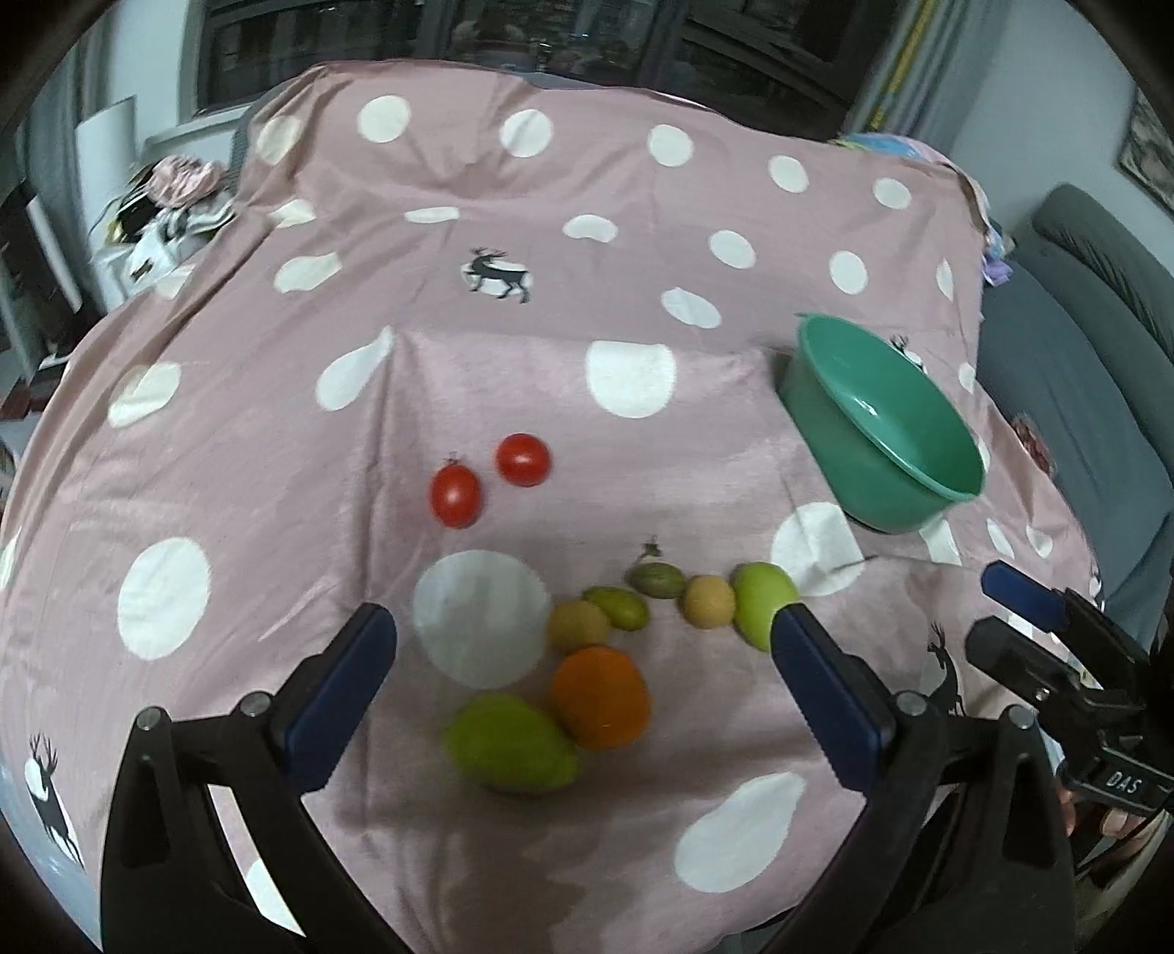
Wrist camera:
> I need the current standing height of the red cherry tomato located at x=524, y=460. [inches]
It stands 0.7 inches high.
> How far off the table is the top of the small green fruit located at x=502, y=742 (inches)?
Its top is 1.4 inches up.
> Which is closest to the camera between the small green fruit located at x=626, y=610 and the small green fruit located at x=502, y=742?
The small green fruit located at x=502, y=742 is nearer.
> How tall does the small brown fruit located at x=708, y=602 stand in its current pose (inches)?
I'd say 0.8 inches.
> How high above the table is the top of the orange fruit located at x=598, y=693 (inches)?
Its top is 1.4 inches up.
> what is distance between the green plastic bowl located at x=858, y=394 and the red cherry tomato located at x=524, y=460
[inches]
Around 13.8 inches, point to point.
